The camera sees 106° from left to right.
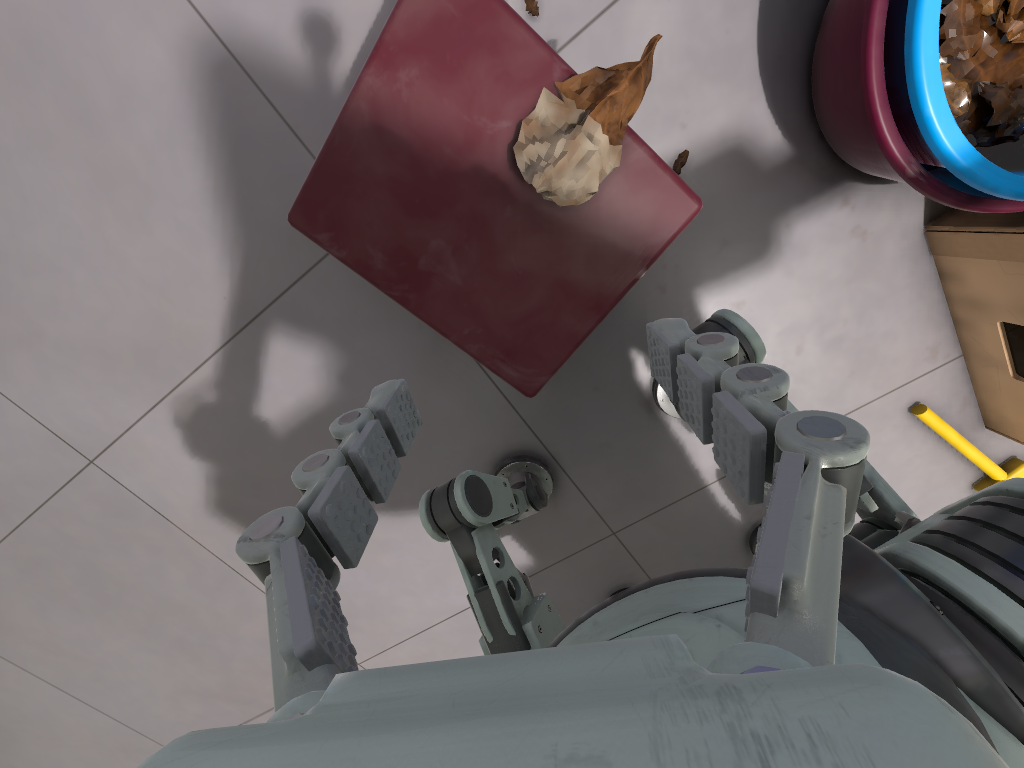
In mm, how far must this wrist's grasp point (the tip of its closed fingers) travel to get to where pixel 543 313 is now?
200

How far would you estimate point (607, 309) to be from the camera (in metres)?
0.337

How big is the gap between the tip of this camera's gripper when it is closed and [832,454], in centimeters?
9.5

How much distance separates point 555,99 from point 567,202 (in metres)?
0.073

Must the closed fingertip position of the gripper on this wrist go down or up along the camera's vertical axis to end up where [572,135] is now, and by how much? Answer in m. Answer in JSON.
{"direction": "up", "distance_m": 0.173}

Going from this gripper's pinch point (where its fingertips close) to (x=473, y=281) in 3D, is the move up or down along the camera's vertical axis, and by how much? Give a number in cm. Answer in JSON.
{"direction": "up", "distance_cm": 8.7}

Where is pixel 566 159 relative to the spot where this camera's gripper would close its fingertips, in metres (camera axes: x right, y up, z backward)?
(0.032, 0.156, -0.121)

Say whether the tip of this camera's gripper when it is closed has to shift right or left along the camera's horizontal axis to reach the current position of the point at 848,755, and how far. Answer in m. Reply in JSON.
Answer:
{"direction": "right", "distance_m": 0.019}

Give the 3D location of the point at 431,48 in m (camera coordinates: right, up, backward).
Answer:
(-0.055, 0.230, -0.269)

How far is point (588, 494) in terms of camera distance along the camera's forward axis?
2.071 feet

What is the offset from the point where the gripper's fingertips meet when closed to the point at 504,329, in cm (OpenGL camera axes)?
(-1.2, 4.9, -19.4)

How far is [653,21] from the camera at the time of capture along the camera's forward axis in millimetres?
402

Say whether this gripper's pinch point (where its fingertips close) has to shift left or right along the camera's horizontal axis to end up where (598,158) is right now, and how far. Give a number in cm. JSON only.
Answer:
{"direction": "right", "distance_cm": 5.5}

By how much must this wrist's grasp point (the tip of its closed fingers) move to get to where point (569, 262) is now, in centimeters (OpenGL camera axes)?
(4.2, 10.1, -17.2)

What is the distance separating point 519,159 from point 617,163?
75mm

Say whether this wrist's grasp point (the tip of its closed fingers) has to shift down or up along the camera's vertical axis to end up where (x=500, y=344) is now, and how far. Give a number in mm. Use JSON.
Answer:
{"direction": "up", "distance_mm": 36}

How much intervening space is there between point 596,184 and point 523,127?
0.066 meters

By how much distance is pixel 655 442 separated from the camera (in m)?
0.592

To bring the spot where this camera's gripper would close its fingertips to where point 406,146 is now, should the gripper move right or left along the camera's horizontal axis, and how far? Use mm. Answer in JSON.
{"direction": "left", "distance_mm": 84}

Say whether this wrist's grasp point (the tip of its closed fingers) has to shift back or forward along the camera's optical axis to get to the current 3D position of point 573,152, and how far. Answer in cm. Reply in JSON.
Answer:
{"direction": "forward", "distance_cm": 12.0}
